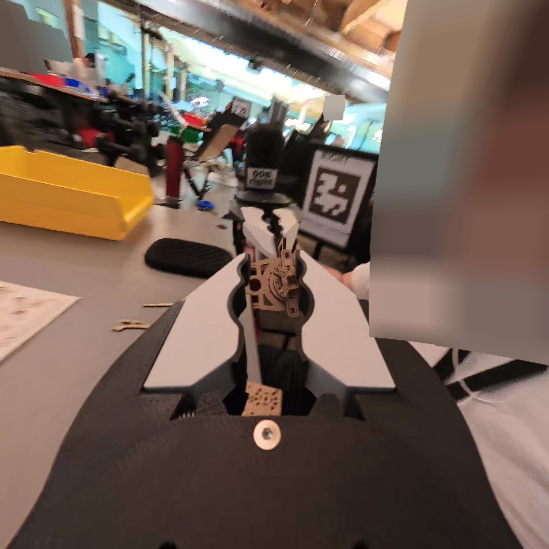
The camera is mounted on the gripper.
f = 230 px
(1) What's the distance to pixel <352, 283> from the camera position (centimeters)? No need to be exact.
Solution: 45 centimeters
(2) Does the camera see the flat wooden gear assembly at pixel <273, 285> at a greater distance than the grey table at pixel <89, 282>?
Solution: No
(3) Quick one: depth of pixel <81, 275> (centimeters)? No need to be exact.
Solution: 39 centimeters
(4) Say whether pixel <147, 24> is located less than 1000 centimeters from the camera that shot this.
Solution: Yes
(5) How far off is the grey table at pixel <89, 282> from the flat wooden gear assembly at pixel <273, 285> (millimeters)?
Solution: 376 millimeters
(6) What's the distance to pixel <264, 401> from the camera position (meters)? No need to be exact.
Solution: 0.29 meters
